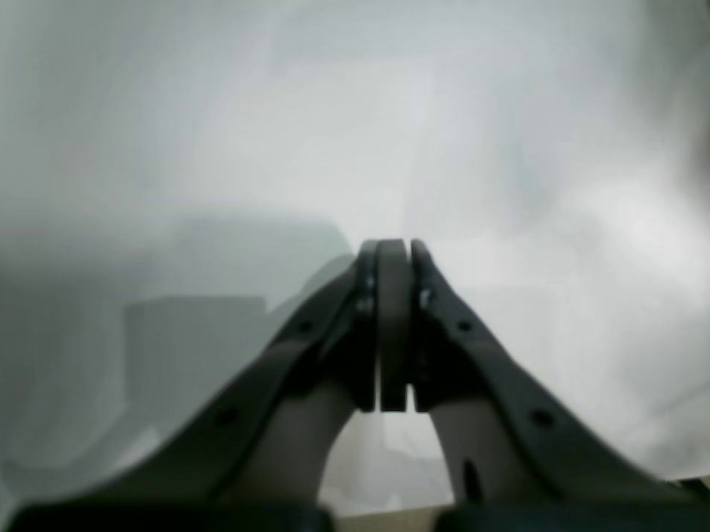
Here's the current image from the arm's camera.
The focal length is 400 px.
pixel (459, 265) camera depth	0.134 m
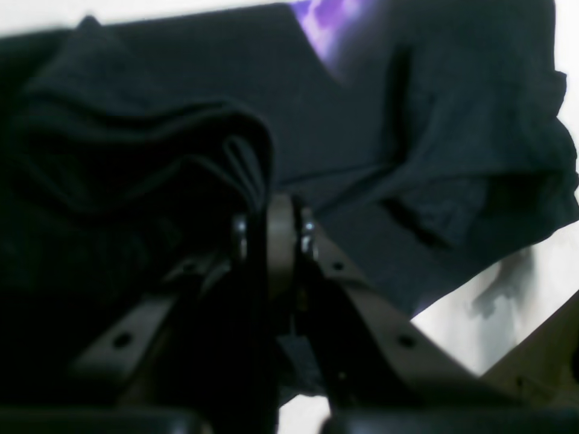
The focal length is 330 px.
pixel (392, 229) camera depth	0.194 m
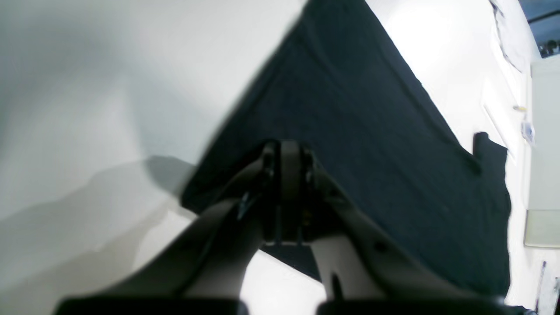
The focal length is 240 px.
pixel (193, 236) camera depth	0.065 m
